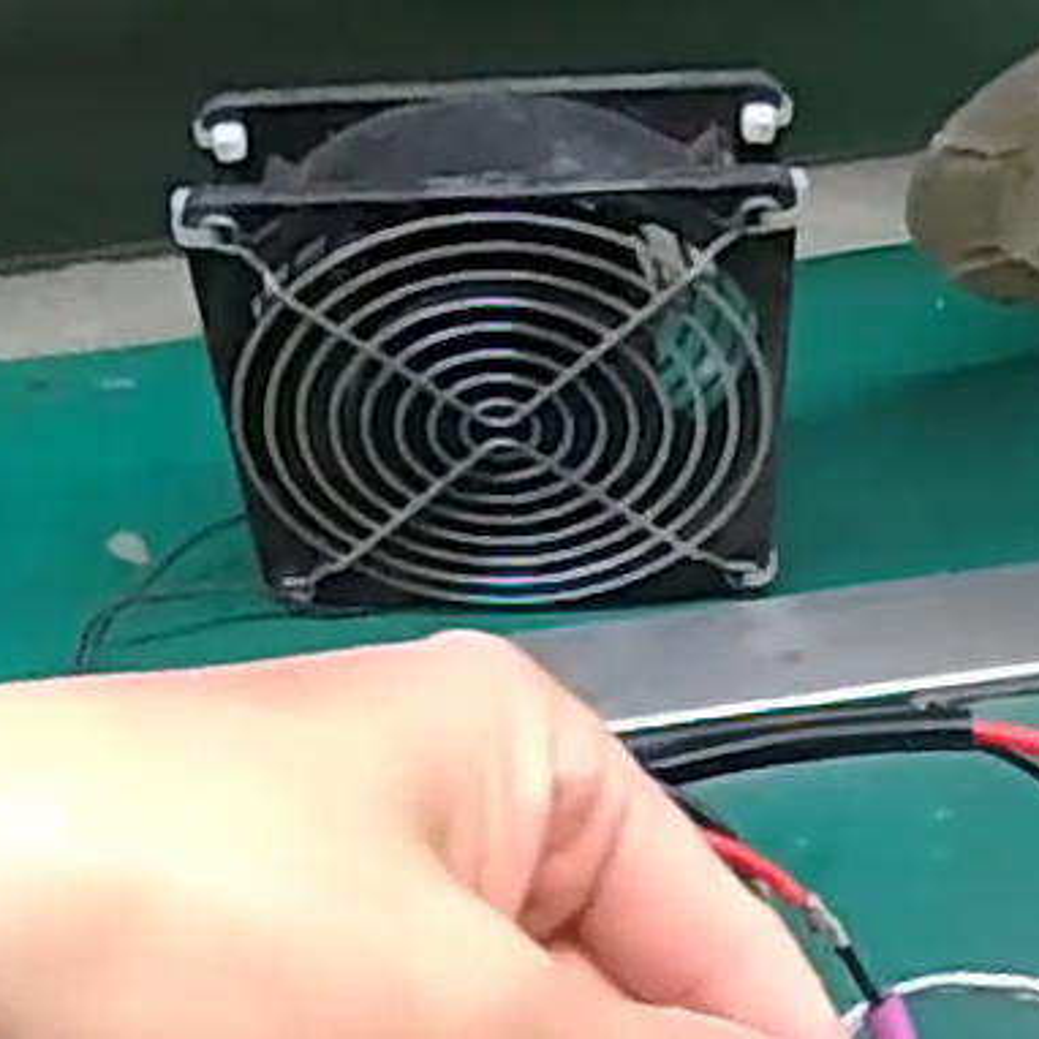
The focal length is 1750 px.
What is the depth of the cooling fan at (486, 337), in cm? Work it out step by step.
Edge pixels: (169, 229), (795, 229)
Actual size: about 13.8 cm
Apparent size = 795 - 169 = 626 px
Distance = focal length * actual size / apparent size = 1750 * 13.8 / 626 = 38.6 cm
